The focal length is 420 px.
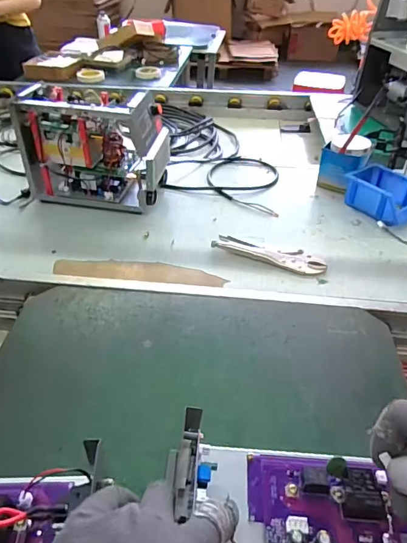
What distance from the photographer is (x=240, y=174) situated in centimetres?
106.7

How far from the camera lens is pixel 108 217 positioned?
90.7 centimetres

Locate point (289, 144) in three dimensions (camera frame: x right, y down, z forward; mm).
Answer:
(300, -448, 1472)

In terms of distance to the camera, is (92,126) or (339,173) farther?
(339,173)

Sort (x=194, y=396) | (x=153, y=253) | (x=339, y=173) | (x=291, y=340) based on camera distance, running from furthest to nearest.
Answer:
(x=339, y=173) > (x=153, y=253) > (x=291, y=340) > (x=194, y=396)

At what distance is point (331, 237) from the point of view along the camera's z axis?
0.880m

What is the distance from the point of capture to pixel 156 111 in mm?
877

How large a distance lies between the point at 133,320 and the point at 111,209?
13.13 inches

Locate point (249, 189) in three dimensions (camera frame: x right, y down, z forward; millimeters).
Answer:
(113, -201, 1030)

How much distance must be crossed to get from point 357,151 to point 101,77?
1.188 metres

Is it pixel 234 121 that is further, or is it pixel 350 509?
pixel 234 121

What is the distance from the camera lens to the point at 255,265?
789 mm

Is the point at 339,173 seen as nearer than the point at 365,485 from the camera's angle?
No

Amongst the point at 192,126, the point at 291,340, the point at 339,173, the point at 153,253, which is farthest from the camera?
the point at 192,126

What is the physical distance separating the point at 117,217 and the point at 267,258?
34.0cm

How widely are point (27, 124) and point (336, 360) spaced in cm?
72.5

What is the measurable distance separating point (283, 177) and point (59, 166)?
54.9 cm

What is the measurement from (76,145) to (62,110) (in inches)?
2.90

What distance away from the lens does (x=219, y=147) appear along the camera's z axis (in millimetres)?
1385

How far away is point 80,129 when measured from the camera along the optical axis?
0.822 m

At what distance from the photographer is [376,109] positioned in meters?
1.399

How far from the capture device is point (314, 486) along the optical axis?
33.7 cm

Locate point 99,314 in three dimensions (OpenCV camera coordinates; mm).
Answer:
(-172, 70, 688)
